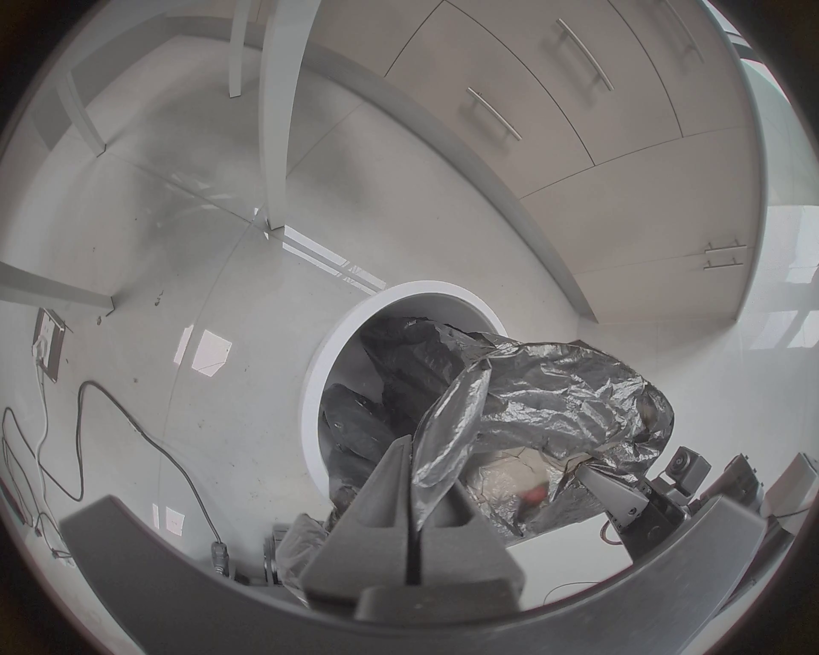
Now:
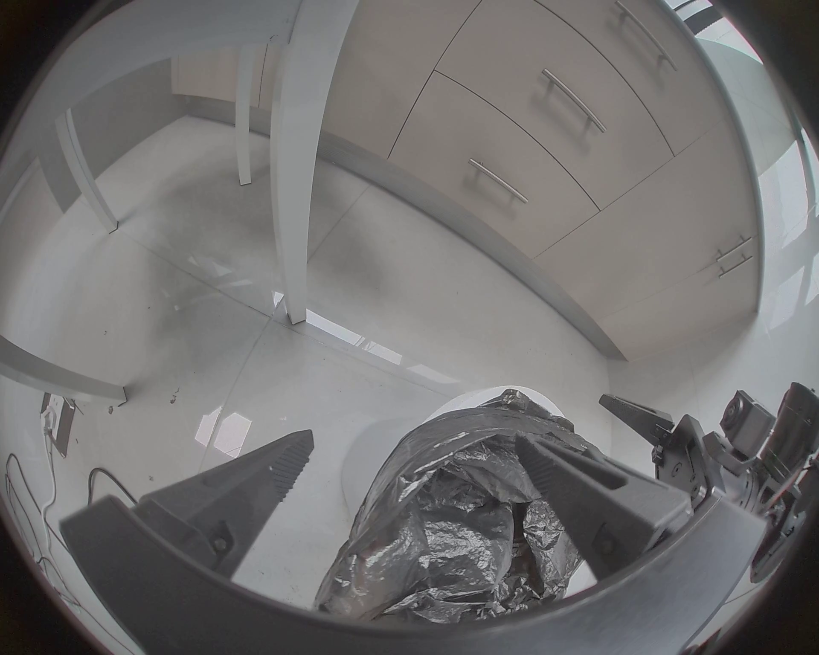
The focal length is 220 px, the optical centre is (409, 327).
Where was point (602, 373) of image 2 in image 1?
[571, 327]
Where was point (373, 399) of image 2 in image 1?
[341, 304]
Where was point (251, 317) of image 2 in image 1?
[232, 222]
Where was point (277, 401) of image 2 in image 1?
[253, 300]
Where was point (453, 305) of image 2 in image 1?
[431, 229]
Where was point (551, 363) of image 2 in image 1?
[521, 304]
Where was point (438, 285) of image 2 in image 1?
[419, 207]
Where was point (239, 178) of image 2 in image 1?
[228, 91]
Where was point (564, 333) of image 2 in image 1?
[541, 280]
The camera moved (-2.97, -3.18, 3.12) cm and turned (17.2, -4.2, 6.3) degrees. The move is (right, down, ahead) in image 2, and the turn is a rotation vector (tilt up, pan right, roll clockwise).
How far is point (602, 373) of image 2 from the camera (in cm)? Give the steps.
In image 1: (571, 327)
Lens distortion: too large to triangulate
Depth ~ 79.9 cm
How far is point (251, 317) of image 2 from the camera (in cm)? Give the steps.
In image 1: (232, 222)
Lens distortion: too large to triangulate
Depth ~ 31.0 cm
